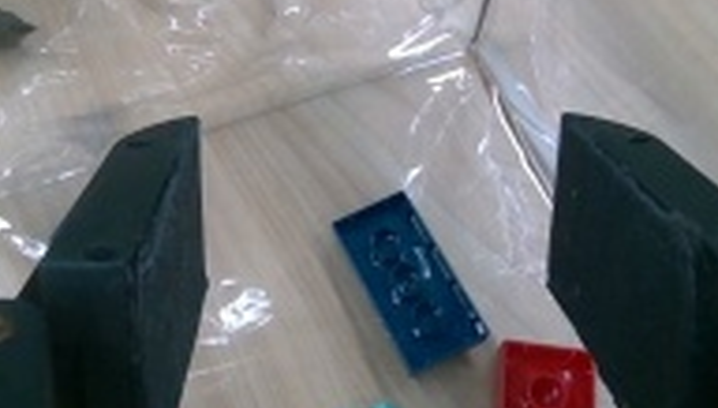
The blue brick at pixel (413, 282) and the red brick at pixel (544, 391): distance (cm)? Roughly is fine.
About 6 centimeters.
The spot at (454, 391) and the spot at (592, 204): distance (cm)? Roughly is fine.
About 22 centimeters.
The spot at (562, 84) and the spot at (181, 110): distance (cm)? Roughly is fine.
About 16 centimeters.
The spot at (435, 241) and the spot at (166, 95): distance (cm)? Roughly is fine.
About 13 centimeters.
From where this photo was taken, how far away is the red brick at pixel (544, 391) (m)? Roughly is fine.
Looks like 0.29 meters.
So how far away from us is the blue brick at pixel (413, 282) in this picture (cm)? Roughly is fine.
Approximately 30 centimeters.
